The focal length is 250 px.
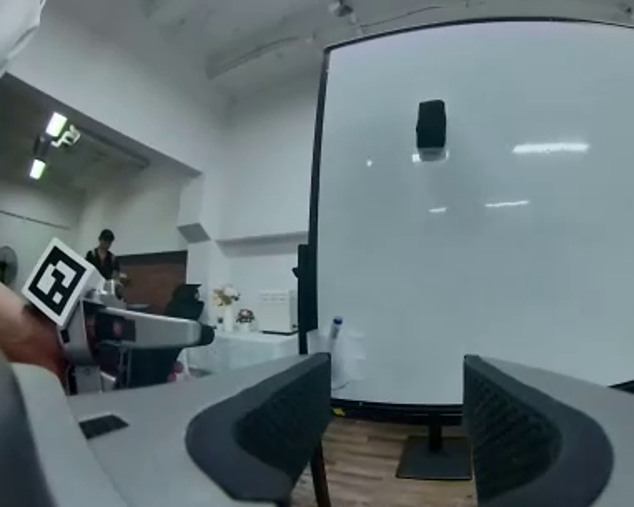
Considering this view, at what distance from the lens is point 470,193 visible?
39.0 cm

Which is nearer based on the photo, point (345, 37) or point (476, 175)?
point (476, 175)

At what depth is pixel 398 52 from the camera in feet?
1.647

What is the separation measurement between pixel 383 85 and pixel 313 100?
2.025 m

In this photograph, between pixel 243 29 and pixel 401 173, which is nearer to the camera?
pixel 401 173

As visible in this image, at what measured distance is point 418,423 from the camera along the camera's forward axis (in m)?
1.579

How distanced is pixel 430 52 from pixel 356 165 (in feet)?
1.160

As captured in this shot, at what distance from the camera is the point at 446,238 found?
40.5cm

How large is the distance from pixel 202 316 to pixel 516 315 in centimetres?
228.2

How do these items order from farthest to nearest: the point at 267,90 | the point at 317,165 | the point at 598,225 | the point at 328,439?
the point at 267,90 > the point at 328,439 > the point at 317,165 > the point at 598,225

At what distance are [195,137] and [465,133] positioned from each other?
2.758m

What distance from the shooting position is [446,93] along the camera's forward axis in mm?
430

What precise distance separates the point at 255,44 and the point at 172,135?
119.7cm

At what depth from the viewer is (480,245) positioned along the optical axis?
0.374 meters

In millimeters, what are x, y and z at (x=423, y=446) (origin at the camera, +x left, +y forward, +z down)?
(-570, 1272, 1222)

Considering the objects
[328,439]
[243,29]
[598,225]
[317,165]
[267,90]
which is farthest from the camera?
[267,90]

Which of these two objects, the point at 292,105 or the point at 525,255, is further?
the point at 292,105

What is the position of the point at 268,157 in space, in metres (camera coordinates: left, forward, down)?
(0.490, 2.392, -0.908)

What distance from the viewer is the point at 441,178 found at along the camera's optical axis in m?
0.420

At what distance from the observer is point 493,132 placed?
0.375m

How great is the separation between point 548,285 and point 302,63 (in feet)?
9.028

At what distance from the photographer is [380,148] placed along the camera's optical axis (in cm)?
48.8

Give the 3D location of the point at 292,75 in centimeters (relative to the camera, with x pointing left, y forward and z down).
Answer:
(35.7, 234.5, -182.2)
